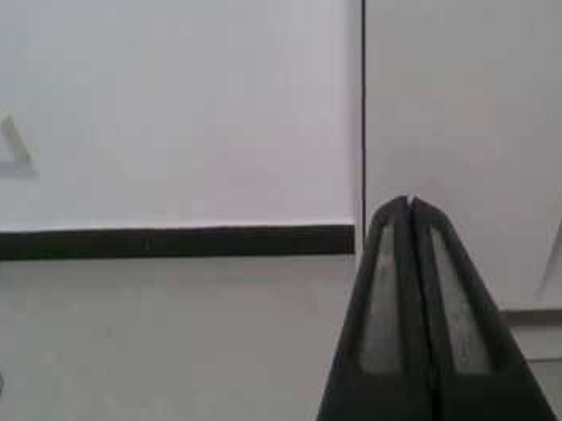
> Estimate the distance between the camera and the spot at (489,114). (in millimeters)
597
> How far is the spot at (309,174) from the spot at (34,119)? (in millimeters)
514
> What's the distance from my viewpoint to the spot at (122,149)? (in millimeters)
1066
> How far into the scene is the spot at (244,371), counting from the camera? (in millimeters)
979
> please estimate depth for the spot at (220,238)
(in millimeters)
1163
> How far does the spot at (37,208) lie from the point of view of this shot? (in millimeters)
1177
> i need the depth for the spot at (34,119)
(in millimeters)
1044
